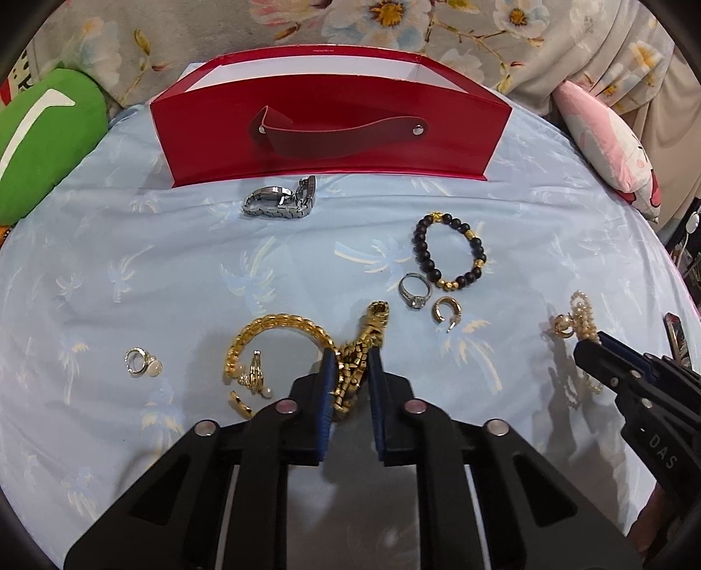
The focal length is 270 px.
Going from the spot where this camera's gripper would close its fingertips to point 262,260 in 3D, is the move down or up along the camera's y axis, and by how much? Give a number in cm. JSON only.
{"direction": "up", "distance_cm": 5.0}

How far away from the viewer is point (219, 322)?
0.446 feet

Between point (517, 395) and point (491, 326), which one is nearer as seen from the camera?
point (517, 395)

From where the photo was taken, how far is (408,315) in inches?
5.90

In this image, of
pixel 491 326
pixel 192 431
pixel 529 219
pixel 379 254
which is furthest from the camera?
pixel 529 219

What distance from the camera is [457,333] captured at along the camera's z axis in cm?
14.5

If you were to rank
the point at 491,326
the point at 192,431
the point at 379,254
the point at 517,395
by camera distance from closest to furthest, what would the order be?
the point at 192,431
the point at 517,395
the point at 491,326
the point at 379,254

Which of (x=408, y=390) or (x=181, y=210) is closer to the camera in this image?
(x=408, y=390)

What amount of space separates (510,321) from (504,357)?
27mm

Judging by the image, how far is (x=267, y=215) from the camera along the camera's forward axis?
0.19 metres

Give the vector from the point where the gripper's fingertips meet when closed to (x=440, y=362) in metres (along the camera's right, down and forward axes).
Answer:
(0.048, 0.007, 0.004)

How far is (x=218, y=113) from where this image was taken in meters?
0.16

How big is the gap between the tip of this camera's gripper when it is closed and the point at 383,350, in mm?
18

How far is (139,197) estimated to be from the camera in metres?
0.20

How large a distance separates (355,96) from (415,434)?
0.704ft

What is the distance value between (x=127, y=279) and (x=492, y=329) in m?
0.25

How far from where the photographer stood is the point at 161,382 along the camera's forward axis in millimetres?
111

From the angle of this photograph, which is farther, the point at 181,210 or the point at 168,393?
the point at 181,210

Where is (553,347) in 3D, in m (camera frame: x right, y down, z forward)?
(0.139, 0.043, 0.143)

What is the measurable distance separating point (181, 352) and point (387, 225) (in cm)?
15.7

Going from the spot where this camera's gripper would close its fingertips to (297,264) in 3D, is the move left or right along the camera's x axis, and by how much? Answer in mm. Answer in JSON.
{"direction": "left", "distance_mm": 32}

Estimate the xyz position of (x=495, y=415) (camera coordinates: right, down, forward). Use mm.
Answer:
(78, 70, 118)

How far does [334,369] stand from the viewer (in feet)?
0.35

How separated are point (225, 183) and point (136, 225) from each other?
90 millimetres

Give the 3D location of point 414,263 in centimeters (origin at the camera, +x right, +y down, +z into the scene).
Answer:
(4.2, -1.4, 17.2)

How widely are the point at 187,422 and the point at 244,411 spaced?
32 millimetres

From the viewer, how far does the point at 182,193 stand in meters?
0.20
